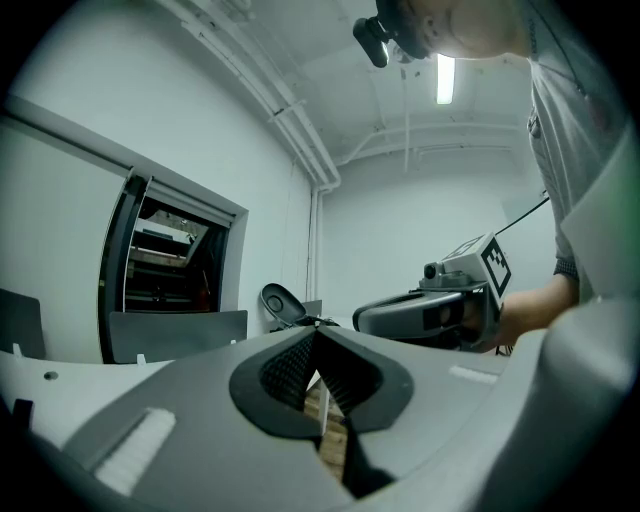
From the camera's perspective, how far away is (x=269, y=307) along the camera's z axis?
1.197m

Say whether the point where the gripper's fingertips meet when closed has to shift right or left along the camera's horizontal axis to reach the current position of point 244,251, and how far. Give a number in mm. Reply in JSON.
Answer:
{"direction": "left", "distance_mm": 569}

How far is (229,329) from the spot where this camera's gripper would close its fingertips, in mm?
1019

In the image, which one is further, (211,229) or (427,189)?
(427,189)

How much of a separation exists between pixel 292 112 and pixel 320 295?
240.5 centimetres

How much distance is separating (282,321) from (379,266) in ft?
4.808

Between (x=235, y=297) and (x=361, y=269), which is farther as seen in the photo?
(x=361, y=269)

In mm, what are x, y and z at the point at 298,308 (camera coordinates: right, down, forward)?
(-173, 533, 1364)

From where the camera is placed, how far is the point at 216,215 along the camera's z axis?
3.506ft

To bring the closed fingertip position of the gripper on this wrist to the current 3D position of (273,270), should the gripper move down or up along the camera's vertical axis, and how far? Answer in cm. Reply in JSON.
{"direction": "down", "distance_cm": 12.4}

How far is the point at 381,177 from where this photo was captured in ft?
7.305

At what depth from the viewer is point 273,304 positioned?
1305 millimetres

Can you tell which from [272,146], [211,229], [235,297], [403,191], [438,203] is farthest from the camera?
[403,191]

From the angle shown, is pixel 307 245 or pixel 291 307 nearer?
pixel 291 307

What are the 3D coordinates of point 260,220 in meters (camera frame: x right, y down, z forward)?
(-0.504, -0.283, 1.285)

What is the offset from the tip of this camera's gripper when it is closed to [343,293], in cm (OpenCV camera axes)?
(37.2, 53.9, 198.0)

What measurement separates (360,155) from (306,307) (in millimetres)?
2522

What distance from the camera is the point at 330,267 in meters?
2.255

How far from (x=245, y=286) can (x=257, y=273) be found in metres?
0.167

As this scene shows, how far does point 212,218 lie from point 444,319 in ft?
4.534

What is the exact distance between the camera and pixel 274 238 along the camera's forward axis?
4.801ft

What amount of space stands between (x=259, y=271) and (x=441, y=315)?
1284 millimetres

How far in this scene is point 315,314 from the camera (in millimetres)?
1862

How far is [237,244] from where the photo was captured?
1127 millimetres

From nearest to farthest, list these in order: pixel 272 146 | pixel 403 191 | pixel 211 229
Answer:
pixel 211 229
pixel 272 146
pixel 403 191

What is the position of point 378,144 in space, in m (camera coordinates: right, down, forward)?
(1.035, -1.813, 2.112)

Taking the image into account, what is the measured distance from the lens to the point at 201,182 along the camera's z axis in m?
0.779
